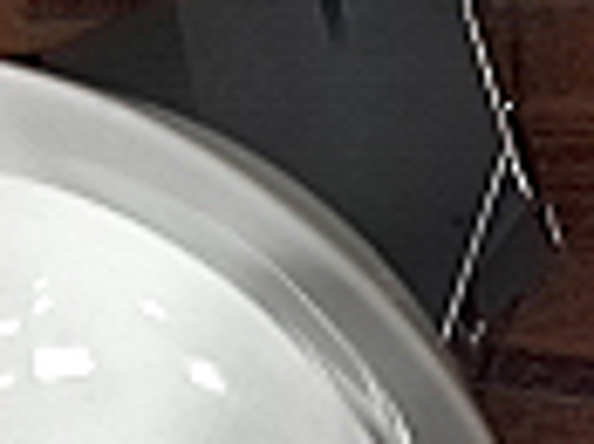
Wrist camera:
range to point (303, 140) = 0.476 m.
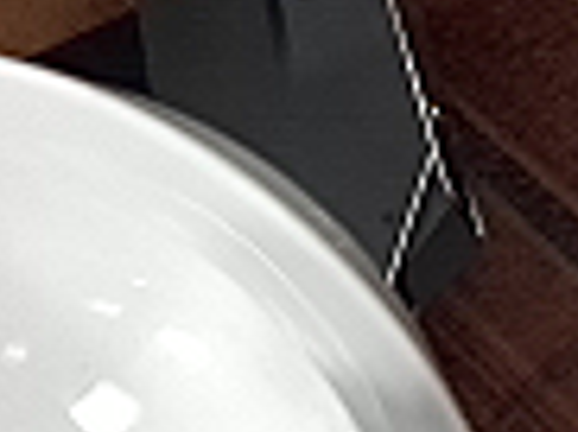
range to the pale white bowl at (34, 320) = 0.161 m.
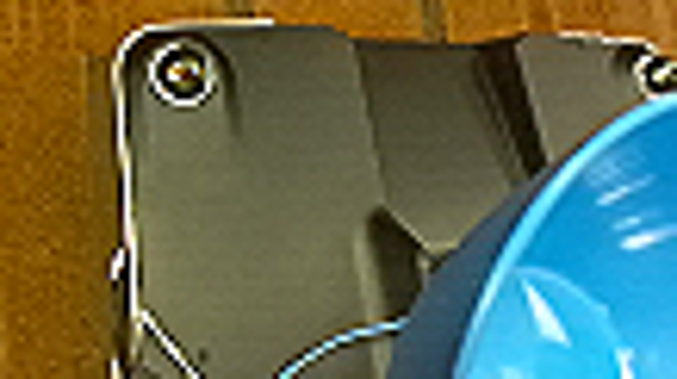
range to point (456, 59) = 0.649 m.
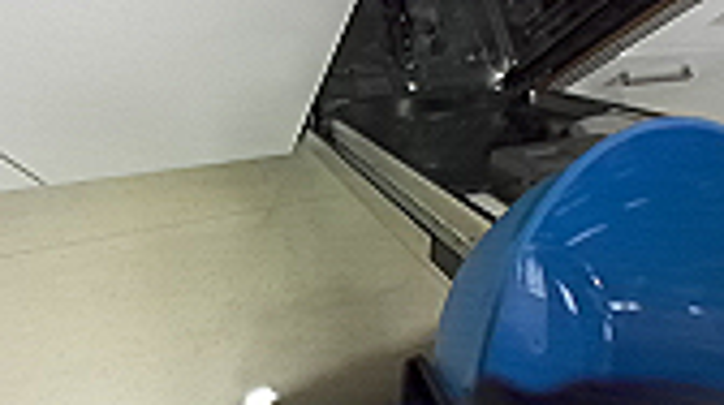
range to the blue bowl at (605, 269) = 0.193 m.
